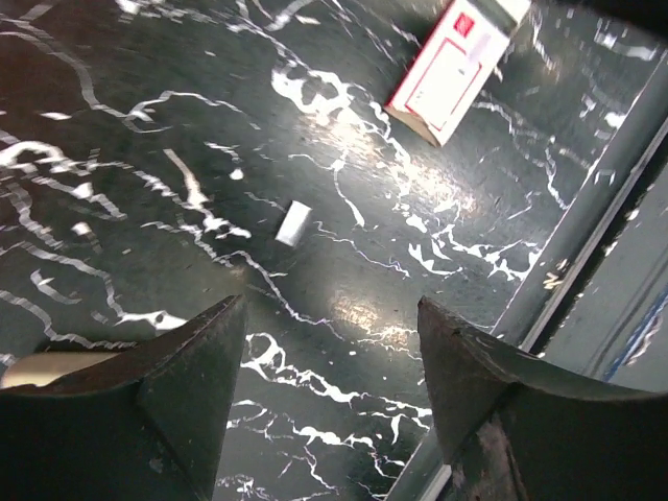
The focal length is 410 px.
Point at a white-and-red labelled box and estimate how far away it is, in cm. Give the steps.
Location: (464, 47)
Opposite edges: (419, 53), (479, 90)
Size in pixels = √((479 − 419)² + (90 − 53)²) = 70 px
Actual size ≈ 4.0 cm
Depth = focal length × actual size / size in pixels = 410 × 4.0 / 70 = 23.4 cm
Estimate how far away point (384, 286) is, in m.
0.259
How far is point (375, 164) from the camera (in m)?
0.240
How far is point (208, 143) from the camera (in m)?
0.223
